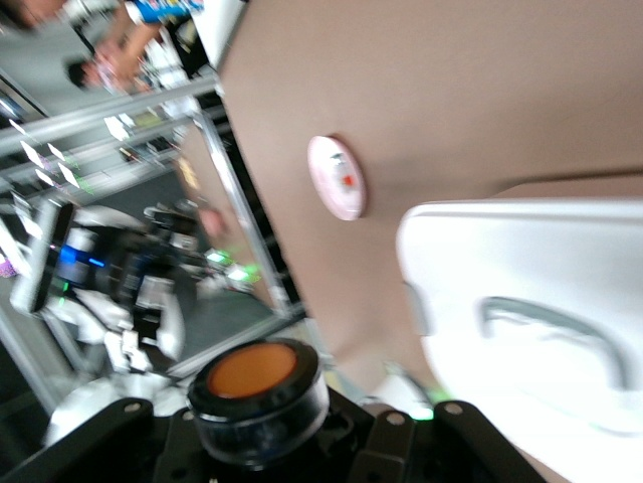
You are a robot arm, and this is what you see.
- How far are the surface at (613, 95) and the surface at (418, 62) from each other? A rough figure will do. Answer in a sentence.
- My estimate is 235 millimeters.
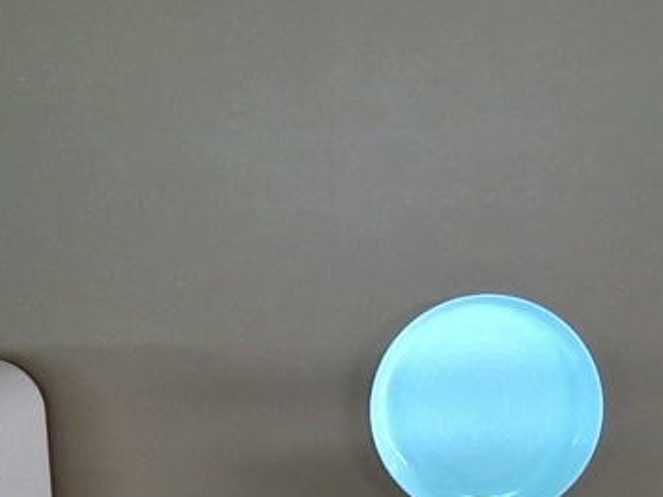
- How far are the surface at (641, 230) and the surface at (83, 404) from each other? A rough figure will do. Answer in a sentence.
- My estimate is 476 millimeters.
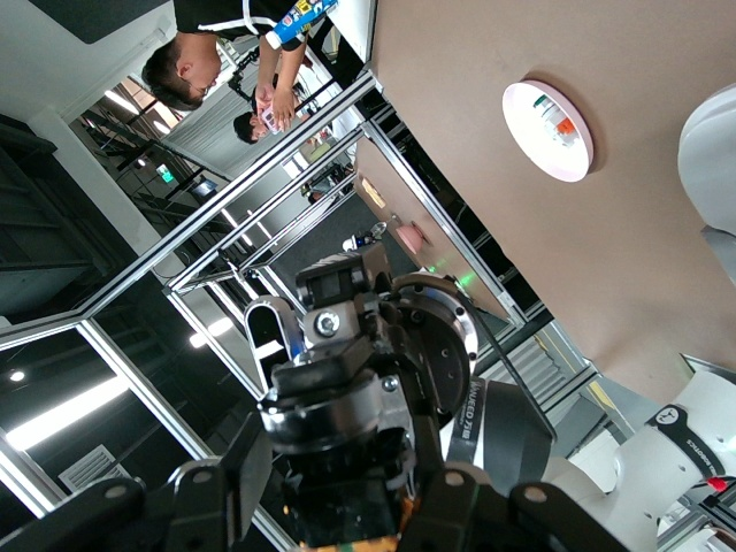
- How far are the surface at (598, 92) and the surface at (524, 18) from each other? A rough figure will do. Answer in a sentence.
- My estimate is 138 millimeters.
